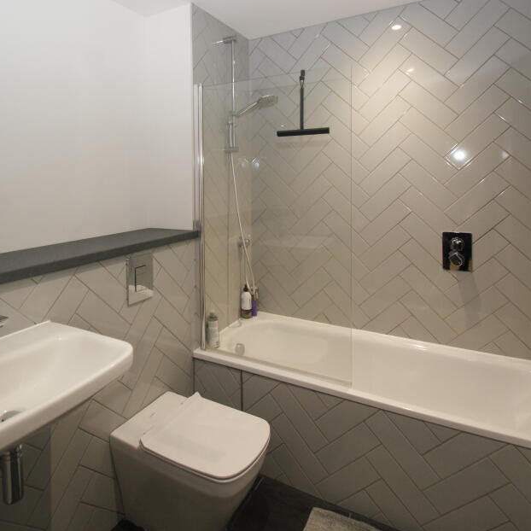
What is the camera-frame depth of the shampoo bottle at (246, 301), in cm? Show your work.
Edges: (246, 284), (246, 318)
True size across the line of sight ≈ 21.7 cm
Size in the image = 318 − 284 = 34 px
Focal length ≈ 360 px
Distance from the camera = focal length × true size / size in the image = 360 × 21.7 / 34 = 229.8 cm
